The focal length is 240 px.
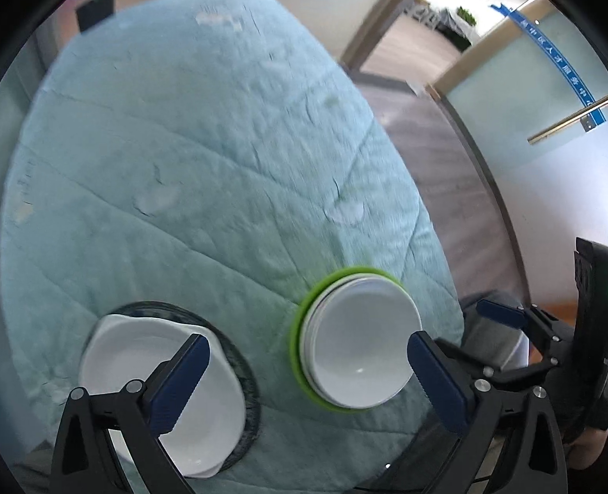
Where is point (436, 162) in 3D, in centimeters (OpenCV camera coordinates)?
(73.0, -48.4, 113.9)

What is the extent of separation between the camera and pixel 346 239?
0.823 ft

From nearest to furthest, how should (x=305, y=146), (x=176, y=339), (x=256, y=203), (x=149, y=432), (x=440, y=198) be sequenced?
(x=149, y=432) < (x=176, y=339) < (x=256, y=203) < (x=305, y=146) < (x=440, y=198)

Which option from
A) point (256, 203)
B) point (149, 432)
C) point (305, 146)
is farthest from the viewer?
point (305, 146)

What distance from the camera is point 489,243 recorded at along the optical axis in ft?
3.81

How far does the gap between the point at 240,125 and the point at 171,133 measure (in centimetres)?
8.0

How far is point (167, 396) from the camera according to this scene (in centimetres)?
6.4

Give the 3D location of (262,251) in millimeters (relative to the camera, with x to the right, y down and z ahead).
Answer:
(-38, 4, 221)

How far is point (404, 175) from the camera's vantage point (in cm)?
30.5

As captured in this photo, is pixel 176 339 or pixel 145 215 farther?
pixel 145 215

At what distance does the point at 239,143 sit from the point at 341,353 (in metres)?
0.23

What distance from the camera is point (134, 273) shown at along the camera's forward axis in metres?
0.18

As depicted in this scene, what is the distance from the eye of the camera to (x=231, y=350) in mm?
181

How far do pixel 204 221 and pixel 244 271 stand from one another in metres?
0.06

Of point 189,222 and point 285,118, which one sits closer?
point 189,222

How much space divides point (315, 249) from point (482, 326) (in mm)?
268

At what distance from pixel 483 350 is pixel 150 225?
0.42m

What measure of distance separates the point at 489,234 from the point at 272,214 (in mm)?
1526

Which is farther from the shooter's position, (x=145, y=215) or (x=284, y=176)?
(x=284, y=176)

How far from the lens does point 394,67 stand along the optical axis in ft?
4.33

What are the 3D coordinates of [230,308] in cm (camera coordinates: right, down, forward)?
(-6.5, 5.3, 19.9)

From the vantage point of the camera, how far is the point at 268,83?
0.28 metres

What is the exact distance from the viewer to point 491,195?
132.3 centimetres
